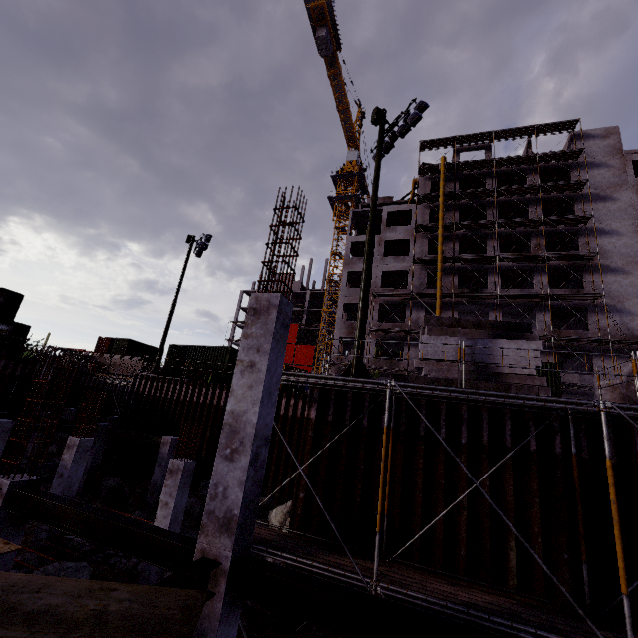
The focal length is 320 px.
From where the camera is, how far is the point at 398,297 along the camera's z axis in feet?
114

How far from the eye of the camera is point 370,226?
11.7m

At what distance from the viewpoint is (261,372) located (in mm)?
5316

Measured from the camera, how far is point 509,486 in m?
7.39

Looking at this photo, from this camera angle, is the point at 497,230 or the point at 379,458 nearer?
the point at 379,458

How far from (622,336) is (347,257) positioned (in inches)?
1053

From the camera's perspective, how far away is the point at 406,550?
7707 millimetres

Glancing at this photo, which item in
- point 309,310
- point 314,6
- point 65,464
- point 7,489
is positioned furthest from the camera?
point 309,310

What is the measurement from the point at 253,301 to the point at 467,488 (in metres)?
6.71

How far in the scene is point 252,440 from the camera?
4980 mm

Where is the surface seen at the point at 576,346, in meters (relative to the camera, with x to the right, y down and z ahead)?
(22.91, 2.44, 28.36)

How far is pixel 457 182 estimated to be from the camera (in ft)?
122

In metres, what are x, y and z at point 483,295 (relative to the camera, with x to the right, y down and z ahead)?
(16.07, -2.28, 31.08)

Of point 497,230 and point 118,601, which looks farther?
point 497,230

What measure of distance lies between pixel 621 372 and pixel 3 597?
1279 centimetres

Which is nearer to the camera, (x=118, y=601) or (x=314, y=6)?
(x=118, y=601)

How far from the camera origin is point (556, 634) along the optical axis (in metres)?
5.47

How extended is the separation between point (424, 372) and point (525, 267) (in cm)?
2694

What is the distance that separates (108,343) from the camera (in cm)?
4194

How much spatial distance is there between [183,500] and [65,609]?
334 inches

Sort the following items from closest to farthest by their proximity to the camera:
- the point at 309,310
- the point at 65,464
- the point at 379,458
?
the point at 379,458
the point at 65,464
the point at 309,310

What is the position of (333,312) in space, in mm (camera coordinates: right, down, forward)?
(2271, -1018, 50125)

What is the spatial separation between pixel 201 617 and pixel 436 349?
10223 millimetres
